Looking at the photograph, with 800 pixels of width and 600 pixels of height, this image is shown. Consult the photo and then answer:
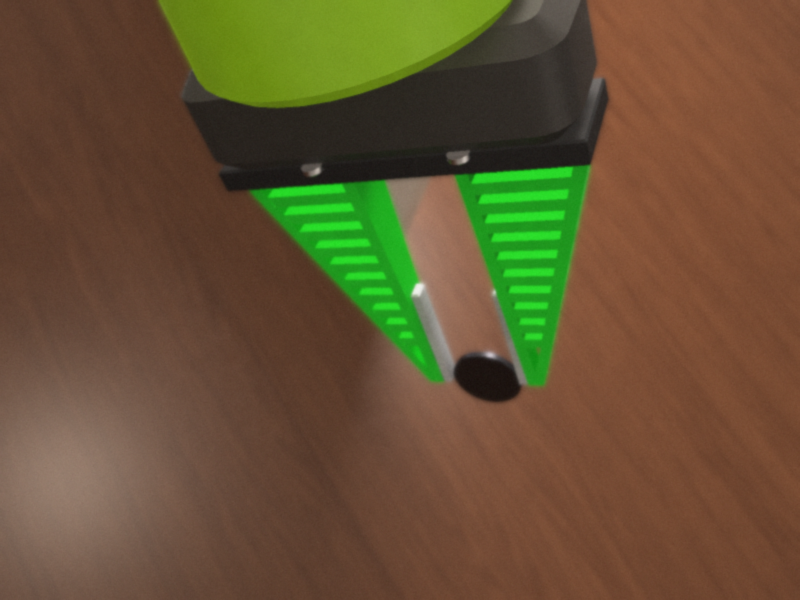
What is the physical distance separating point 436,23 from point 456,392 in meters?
1.075

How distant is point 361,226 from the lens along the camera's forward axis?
0.204 m

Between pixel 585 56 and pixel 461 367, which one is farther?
pixel 461 367

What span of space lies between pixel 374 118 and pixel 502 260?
49 mm

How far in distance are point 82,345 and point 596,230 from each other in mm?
797

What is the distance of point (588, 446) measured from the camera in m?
1.203

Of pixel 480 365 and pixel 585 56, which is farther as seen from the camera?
pixel 480 365

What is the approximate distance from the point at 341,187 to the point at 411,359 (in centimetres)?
6.0

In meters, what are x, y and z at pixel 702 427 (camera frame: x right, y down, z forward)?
(0.444, 0.187, 1.256)

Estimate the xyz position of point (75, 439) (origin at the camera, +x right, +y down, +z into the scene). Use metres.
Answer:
(-0.402, 0.173, 1.060)

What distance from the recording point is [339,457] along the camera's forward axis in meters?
1.120

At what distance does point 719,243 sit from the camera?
142.4 centimetres

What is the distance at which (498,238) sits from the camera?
7.62 inches

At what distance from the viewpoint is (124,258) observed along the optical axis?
1185 mm

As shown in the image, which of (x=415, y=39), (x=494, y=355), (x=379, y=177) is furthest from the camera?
(x=494, y=355)

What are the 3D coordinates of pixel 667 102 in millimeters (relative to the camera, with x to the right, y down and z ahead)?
(485, -358, 1550)

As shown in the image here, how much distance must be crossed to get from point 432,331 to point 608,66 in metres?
1.451

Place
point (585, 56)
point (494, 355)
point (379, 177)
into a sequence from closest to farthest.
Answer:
point (585, 56), point (379, 177), point (494, 355)

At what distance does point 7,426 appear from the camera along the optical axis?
1050mm

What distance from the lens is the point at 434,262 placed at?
1.289 metres

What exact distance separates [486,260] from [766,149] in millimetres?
1519

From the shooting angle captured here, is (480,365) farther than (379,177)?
Yes

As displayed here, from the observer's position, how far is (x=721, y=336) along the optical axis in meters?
1.338
